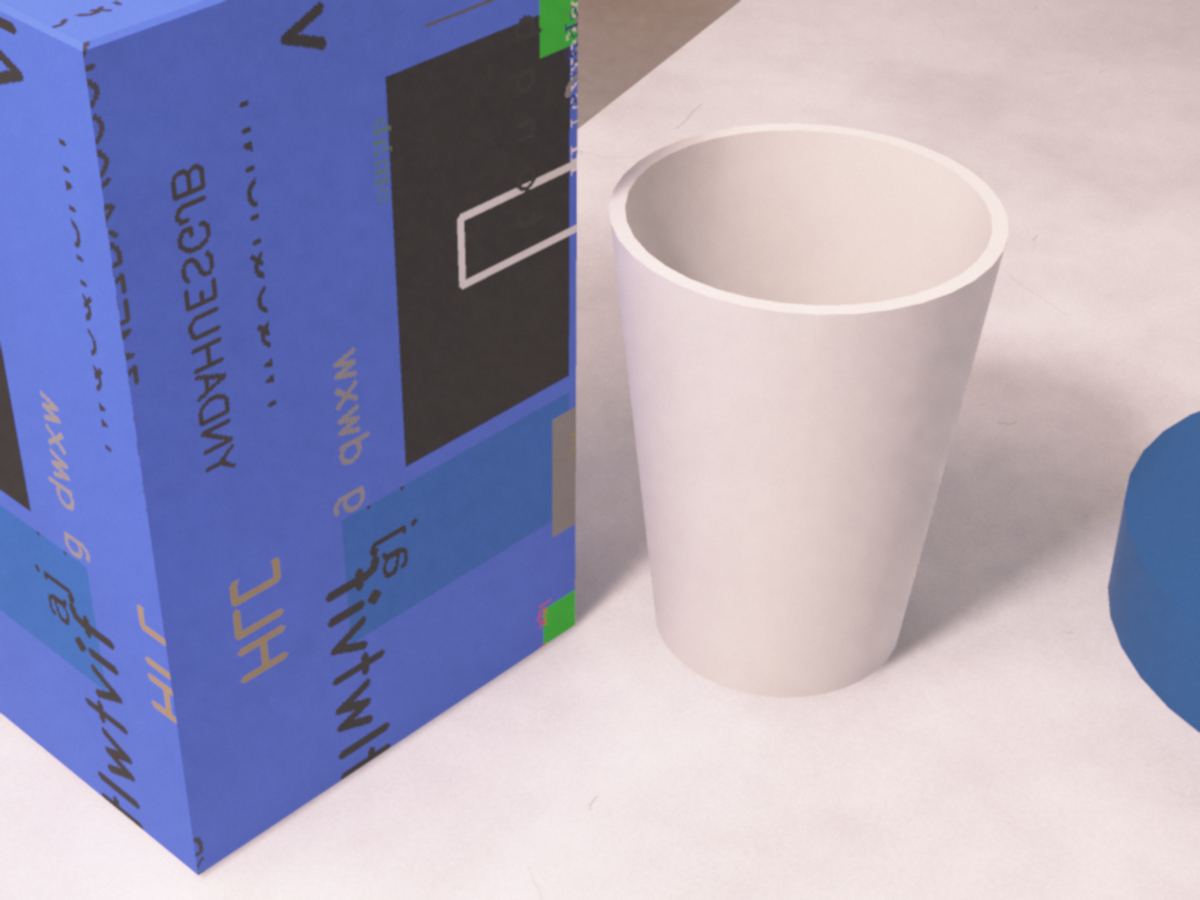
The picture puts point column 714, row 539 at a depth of 16.1 in.
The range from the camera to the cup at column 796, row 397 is 14.9 in.
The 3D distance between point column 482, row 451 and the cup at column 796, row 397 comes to 2.5 in.
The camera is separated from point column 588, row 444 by 19.9 in.
